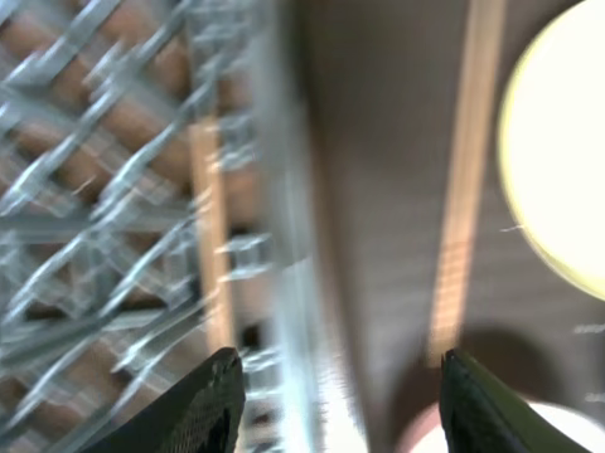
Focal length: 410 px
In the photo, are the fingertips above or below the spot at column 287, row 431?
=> The fingertips appear above the spot at column 287, row 431 in the photo.
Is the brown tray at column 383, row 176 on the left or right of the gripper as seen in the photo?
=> It's right for the brown tray at column 383, row 176.
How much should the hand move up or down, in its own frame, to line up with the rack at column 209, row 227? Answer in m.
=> Shift 0.023 metres down.
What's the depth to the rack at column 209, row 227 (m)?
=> The depth is 0.217 metres.
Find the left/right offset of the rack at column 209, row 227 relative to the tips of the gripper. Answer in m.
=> Roughly 0.066 metres to the left.
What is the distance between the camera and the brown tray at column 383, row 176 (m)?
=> Around 0.235 metres.
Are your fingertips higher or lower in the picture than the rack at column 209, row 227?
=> In the picture, the fingertips appear lower than the rack at column 209, row 227.
